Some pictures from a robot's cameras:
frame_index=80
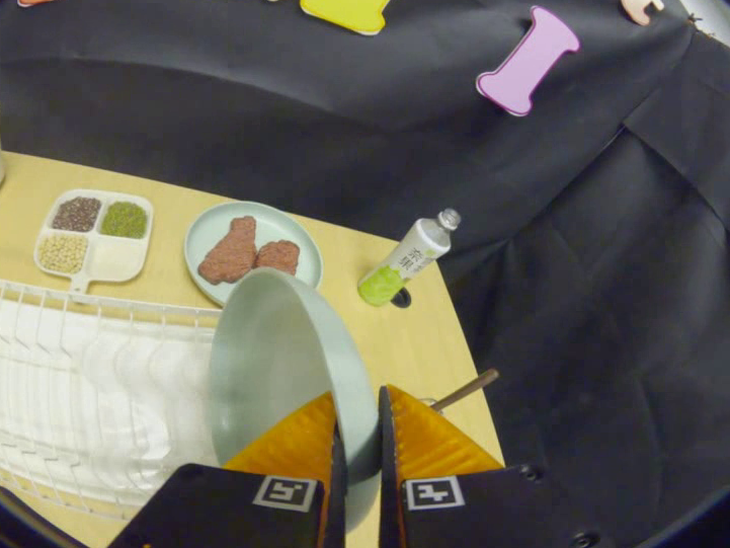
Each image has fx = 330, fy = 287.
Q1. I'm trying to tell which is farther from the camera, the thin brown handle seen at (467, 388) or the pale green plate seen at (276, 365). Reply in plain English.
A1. The thin brown handle is farther.

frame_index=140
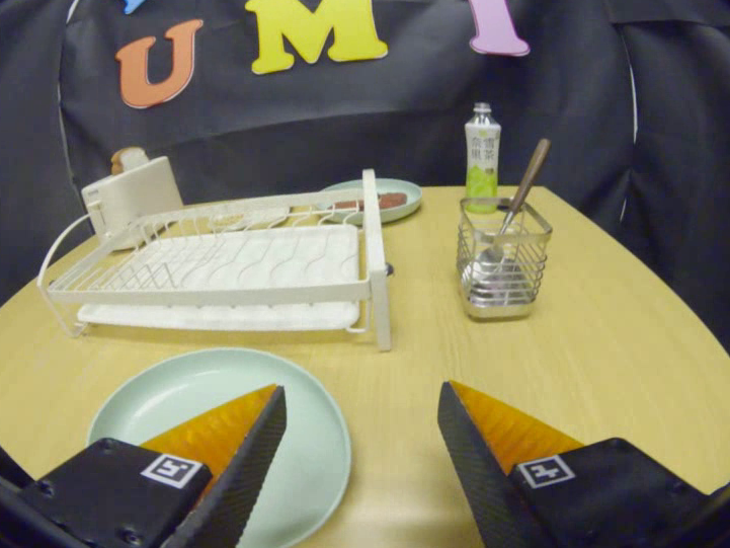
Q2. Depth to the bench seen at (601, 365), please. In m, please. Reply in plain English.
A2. Depth: 0.208m.

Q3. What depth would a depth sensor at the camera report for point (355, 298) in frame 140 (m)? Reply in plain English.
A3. Close to 0.232m.

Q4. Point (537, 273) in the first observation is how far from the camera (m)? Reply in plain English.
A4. Looks like 0.835m.

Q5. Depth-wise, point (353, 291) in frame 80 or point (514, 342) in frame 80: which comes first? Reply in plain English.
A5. It looks like point (353, 291) in frame 80 is nearer.

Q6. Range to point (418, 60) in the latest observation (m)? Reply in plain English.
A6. It's about 0.596m away.

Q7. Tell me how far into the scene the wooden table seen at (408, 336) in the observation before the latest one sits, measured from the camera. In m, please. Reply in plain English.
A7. Looks like 0.533m.

